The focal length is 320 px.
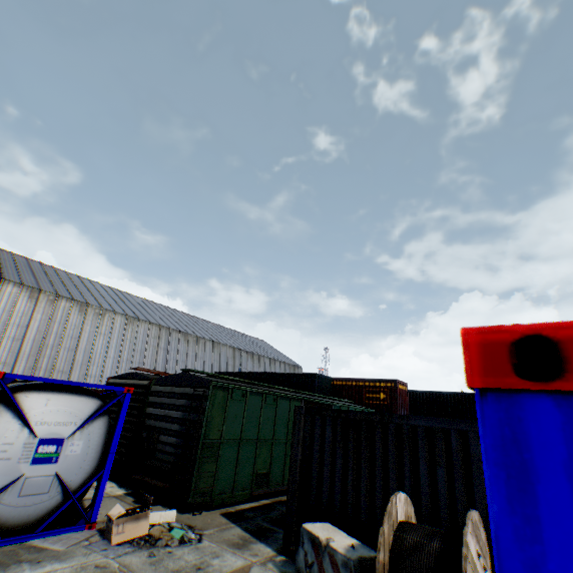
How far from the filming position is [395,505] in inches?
194

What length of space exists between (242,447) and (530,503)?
11522 mm

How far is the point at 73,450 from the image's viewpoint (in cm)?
738

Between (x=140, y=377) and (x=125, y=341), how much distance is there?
26625 mm

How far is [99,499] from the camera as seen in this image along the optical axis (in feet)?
25.1

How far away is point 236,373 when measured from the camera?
31.2 metres

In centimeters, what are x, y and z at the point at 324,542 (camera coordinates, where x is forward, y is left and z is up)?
(568, -66, -446)

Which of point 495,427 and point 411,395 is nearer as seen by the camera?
point 495,427

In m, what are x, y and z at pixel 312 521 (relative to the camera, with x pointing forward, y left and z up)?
(6.99, -0.55, -5.03)

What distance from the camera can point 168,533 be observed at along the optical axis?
7.62 metres

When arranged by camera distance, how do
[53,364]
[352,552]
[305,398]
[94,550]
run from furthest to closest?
[53,364] > [305,398] > [94,550] > [352,552]

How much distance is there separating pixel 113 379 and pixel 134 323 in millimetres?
26194

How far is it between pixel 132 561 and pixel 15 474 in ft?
9.50

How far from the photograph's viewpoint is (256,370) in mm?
52521

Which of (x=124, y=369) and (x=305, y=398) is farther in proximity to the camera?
(x=124, y=369)

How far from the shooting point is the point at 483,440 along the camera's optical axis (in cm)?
64

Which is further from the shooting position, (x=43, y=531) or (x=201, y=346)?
(x=201, y=346)

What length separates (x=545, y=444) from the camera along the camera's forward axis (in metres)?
0.58

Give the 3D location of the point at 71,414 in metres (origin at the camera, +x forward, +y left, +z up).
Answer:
(7.50, 4.90, -2.92)

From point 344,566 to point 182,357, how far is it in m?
39.6

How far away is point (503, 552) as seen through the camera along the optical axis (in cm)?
57

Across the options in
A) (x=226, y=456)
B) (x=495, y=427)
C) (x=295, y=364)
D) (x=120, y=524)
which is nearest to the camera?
(x=495, y=427)

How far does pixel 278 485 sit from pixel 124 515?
6360mm
